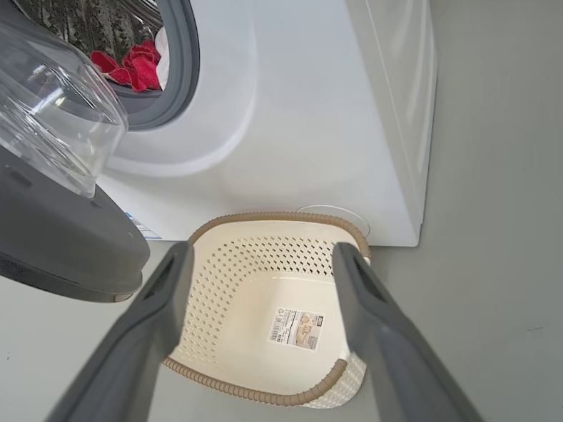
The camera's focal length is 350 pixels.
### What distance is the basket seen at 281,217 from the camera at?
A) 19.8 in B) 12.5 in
A

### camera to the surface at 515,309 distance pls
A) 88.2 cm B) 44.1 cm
B

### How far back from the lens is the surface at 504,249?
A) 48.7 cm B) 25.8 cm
A

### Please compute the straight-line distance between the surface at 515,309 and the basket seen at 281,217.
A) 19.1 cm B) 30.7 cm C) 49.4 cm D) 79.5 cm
B

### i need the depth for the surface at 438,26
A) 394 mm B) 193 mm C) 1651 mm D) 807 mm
D

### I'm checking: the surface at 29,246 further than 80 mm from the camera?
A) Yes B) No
A

